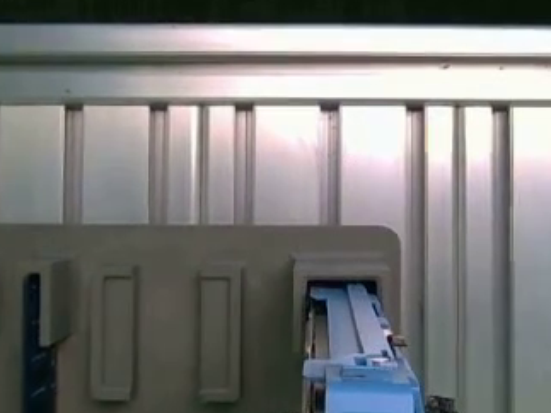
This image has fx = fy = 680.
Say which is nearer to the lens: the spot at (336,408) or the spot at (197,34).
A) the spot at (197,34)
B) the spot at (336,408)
B)
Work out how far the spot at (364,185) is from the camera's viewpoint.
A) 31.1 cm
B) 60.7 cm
A)
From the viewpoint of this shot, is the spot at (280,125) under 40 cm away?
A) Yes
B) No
A)
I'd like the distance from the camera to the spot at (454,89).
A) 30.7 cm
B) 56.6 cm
A)
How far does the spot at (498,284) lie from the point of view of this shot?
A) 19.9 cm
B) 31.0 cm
B)
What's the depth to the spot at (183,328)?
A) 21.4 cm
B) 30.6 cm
B)
